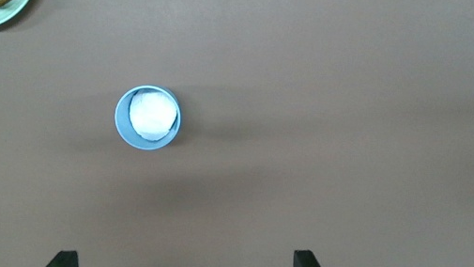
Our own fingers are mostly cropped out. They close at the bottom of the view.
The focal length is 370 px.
the move, not forward, that aims the claw at the grey-blue cup? In millimeters, please. Positive means left and up. (111, 21)
How far forward of the tool tip is the grey-blue cup, along the tool axis? In millimeters, please. 353
